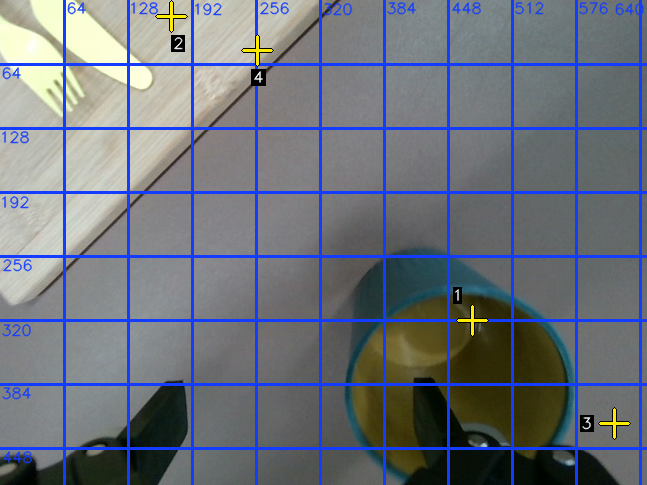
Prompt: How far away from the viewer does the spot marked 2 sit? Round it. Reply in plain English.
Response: Roughly 21 cm from the viewpoint.

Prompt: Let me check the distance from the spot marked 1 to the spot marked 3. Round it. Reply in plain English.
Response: Close to 11 cm.

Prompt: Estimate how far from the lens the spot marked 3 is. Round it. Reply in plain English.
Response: It's about 23 cm away.

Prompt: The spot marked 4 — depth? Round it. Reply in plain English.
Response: Close to 21 cm.

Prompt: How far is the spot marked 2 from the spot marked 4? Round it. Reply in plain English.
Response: Approximately 5 cm.

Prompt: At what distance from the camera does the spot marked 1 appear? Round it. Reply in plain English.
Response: Estimated at 23 cm.

